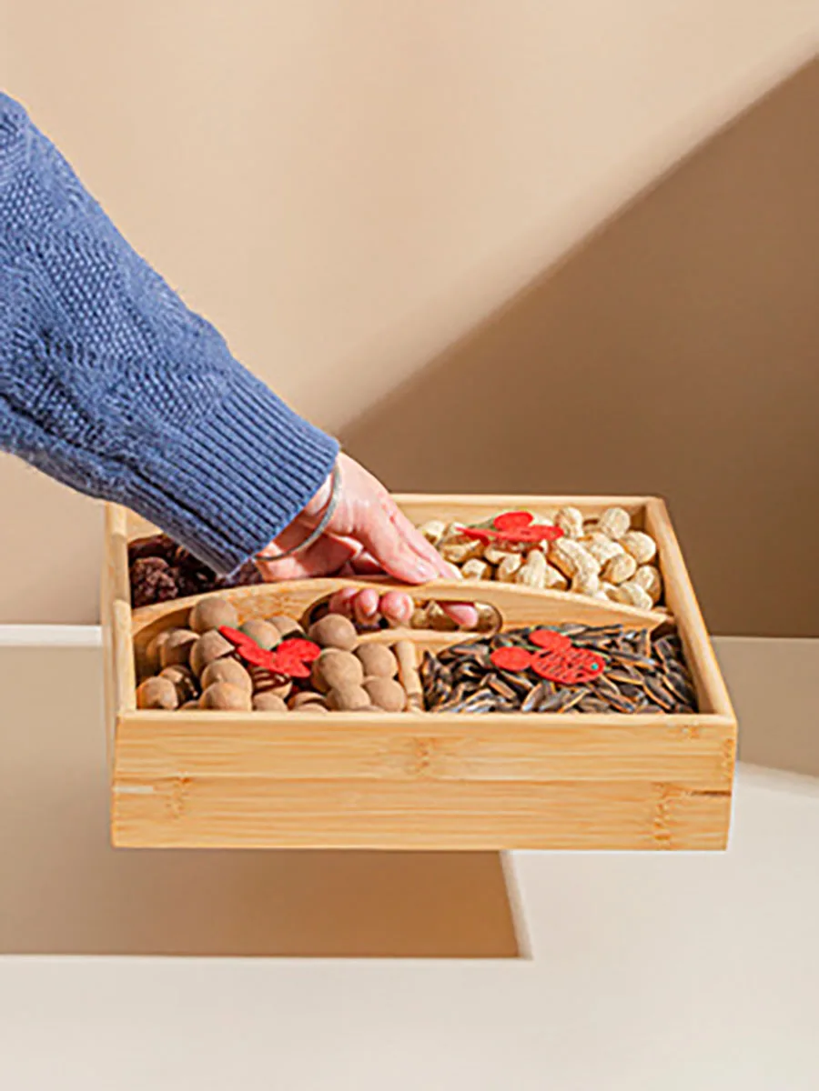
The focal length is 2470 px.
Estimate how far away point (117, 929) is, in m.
1.200
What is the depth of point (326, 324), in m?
1.510
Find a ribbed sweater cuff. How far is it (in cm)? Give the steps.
Location: (231, 475)
Endpoints: (153, 520), (312, 426)
Size in pixels = sqrt((312 - 153)^2 + (520 - 426)^2) = 185 px
Real size ≈ 8.3 cm
Depth = focal length * real size / size in pixels = 2470 * 8.3 / 185 = 110.8 cm
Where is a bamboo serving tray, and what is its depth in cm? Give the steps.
Location: (421, 748)
Endpoints: (111, 735), (732, 731)
Size in pixels = sqrt((732 - 111)^2 + (735 - 731)^2) = 621 px
Real size ≈ 27.4 cm
Depth = focal length * real size / size in pixels = 2470 * 27.4 / 621 = 109.0 cm
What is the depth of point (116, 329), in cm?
105.4
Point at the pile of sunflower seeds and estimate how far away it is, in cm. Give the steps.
Location: (523, 691)
Endpoints: (422, 680), (687, 671)
Size in pixels = sqrt((687 - 422)^2 + (680 - 671)^2) = 265 px
Real size ≈ 12.2 cm
Depth = focal length * real size / size in pixels = 2470 * 12.2 / 265 = 113.7 cm
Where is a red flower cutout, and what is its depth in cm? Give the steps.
Location: (551, 659)
Endpoints: (491, 653), (605, 665)
Size in pixels = sqrt((605 - 491)^2 + (665 - 653)^2) = 115 px
Real size ≈ 5.3 cm
Depth = focal length * real size / size in pixels = 2470 * 5.3 / 115 = 113.8 cm
